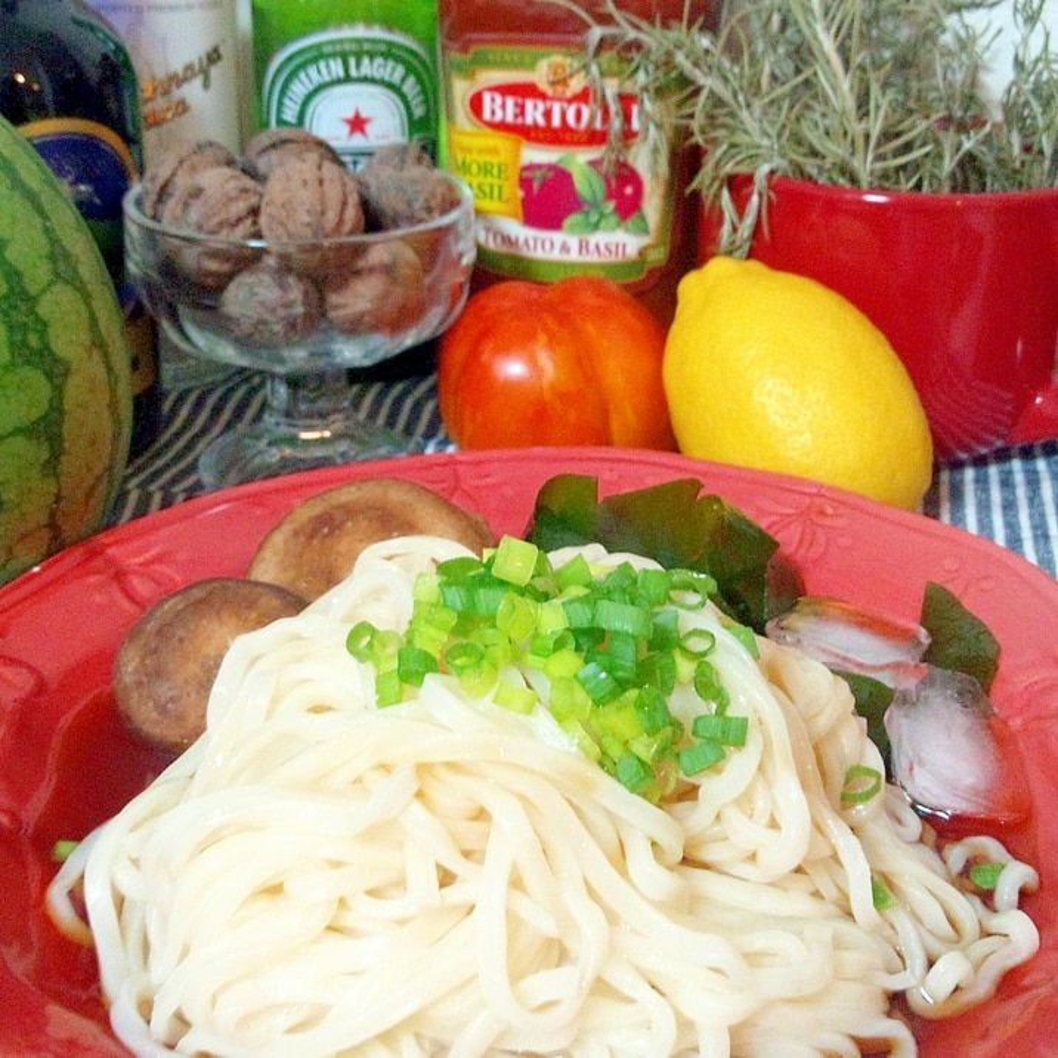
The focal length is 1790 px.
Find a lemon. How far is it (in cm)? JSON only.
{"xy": [792, 384], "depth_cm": 49.3}
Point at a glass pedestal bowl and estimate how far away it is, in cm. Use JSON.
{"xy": [302, 325], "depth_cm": 51.3}
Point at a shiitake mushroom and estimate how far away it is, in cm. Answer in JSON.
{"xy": [356, 526], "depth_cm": 43.9}
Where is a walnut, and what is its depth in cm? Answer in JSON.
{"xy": [379, 291], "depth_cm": 51.4}
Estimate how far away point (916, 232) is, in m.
0.51
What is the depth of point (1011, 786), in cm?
39.4
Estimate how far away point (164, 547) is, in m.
0.45
